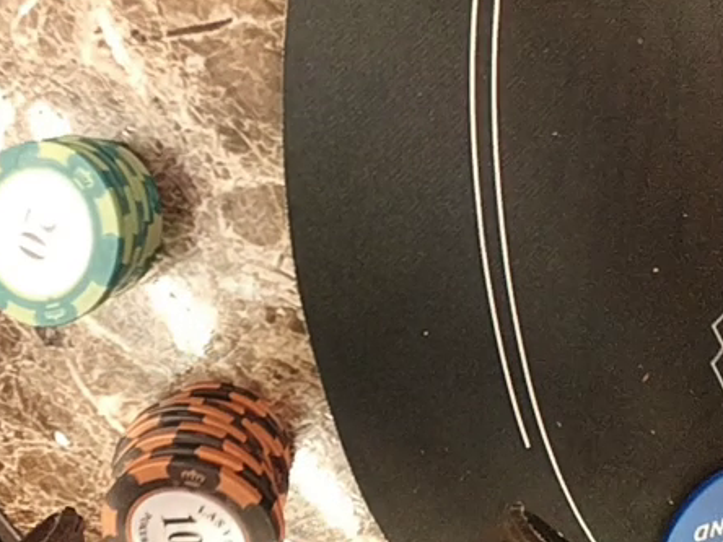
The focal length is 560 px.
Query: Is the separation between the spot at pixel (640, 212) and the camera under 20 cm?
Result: Yes.
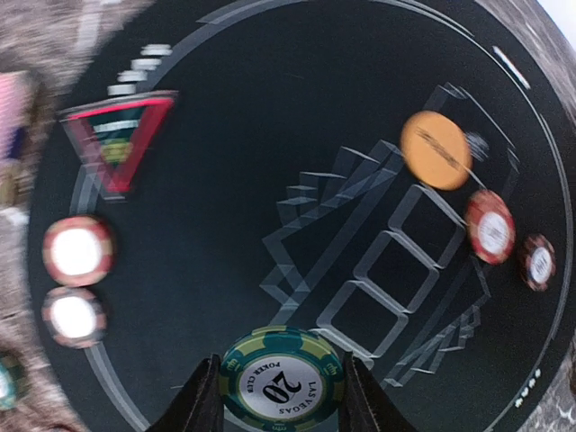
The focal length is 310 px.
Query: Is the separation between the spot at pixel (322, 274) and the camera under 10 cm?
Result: No.
